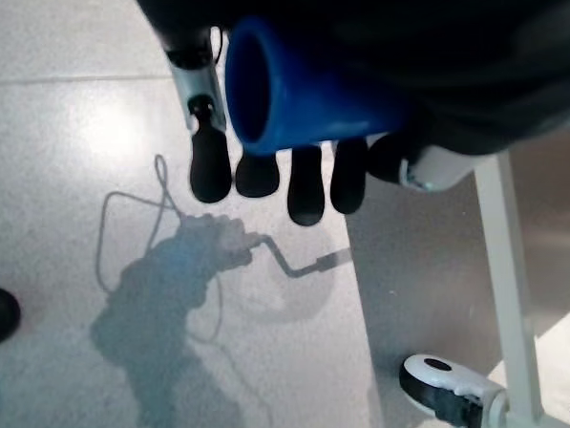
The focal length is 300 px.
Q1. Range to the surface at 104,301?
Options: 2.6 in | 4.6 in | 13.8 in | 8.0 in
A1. 13.8 in

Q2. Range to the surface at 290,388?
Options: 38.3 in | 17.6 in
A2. 17.6 in

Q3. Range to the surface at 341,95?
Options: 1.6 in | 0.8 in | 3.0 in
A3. 3.0 in

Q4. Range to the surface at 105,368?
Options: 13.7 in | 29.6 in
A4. 13.7 in

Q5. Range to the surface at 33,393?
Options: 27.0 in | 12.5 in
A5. 12.5 in

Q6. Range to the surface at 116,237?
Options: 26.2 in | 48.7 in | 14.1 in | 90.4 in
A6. 14.1 in

